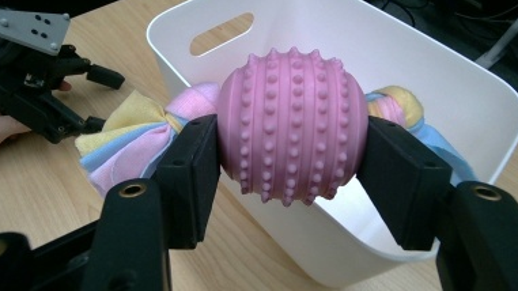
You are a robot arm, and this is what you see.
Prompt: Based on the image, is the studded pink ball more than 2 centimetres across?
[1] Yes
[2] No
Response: 1

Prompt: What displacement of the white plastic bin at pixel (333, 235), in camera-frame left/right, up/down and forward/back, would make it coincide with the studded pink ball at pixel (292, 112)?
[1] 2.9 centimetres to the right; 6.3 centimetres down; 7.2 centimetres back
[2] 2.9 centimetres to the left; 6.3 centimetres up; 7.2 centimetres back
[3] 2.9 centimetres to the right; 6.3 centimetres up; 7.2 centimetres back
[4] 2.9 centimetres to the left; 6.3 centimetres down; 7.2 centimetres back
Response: 2

